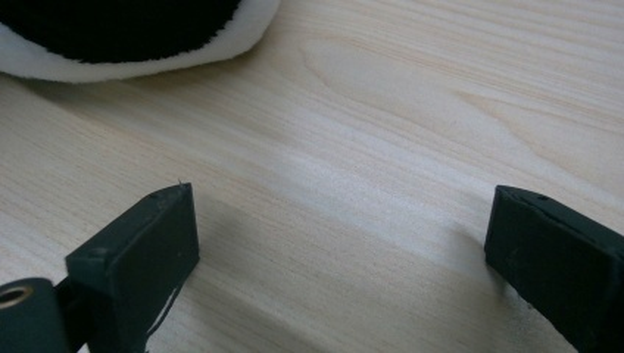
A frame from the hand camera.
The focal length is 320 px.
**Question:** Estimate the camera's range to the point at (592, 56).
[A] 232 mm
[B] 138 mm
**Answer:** B

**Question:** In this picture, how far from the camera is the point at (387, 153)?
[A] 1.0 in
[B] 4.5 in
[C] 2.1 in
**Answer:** B

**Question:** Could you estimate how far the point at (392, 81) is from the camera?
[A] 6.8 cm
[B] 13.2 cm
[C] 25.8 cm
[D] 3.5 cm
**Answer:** B

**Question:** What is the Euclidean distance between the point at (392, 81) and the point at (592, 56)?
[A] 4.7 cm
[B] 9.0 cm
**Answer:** B

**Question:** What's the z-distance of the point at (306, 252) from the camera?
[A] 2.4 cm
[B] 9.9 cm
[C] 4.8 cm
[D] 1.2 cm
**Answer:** B

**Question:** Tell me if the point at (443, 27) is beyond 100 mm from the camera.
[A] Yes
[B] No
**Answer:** A

